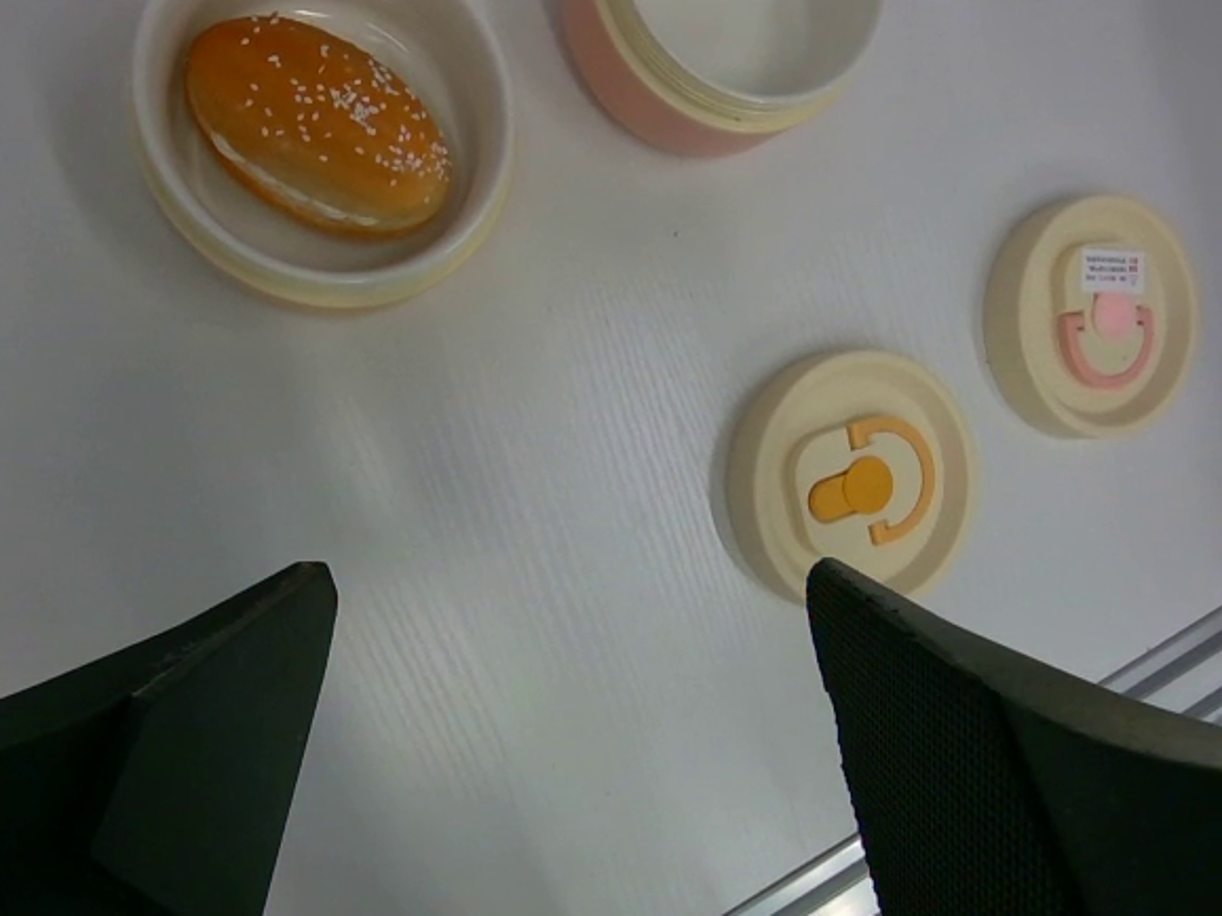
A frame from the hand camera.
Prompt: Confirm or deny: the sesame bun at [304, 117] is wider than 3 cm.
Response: Yes

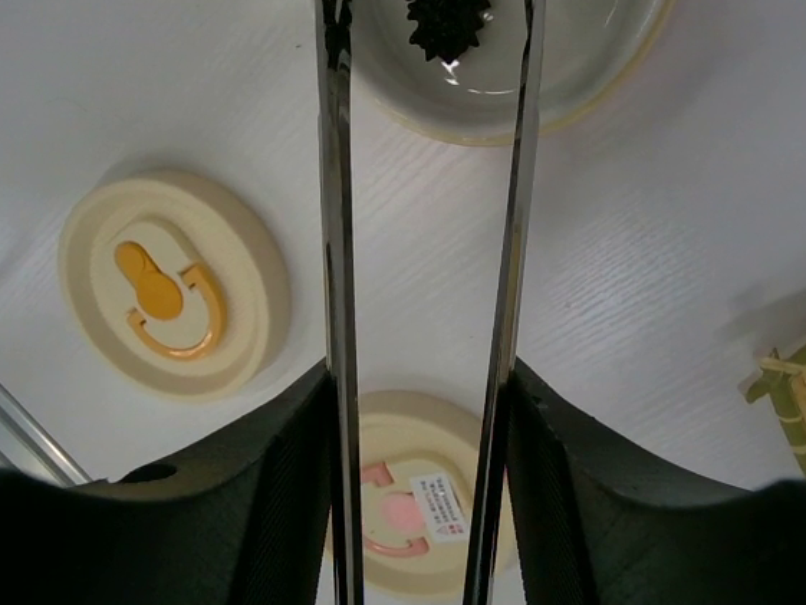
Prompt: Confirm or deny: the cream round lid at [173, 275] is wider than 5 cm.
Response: Yes

